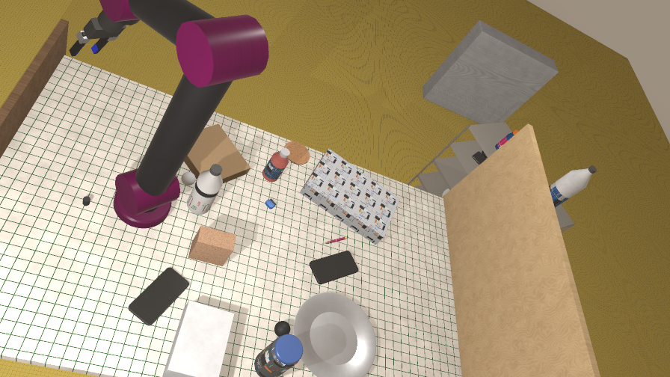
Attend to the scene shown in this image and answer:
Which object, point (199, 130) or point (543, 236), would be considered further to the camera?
point (543, 236)

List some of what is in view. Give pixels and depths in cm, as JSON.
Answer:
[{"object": "box", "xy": [216, 152], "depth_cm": 152.2}, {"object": "plate", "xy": [335, 336], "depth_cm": 140.5}, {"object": "phone", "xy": [333, 267], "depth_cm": 152.7}, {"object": "bottle", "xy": [205, 190], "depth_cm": 132.6}]

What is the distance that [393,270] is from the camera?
1.643m

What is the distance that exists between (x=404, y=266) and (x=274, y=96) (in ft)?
5.095

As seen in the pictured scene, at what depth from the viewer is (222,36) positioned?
82.0cm

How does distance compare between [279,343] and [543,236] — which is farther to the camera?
[543,236]

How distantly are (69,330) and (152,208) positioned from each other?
339mm

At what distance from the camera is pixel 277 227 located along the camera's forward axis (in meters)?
1.522

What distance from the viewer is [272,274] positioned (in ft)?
4.676

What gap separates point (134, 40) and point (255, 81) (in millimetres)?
666

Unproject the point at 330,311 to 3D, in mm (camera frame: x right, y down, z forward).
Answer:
(-14, 356, 1441)

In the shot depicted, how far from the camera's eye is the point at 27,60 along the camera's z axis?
224.6 cm

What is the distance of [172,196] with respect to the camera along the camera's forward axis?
1292 mm

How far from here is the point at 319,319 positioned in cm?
141.3

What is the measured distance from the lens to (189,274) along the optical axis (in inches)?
51.60

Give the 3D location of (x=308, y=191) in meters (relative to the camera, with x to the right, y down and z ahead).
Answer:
(-0.086, 0.008, 1.614)

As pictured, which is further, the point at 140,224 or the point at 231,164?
the point at 231,164

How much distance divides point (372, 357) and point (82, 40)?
1114 mm
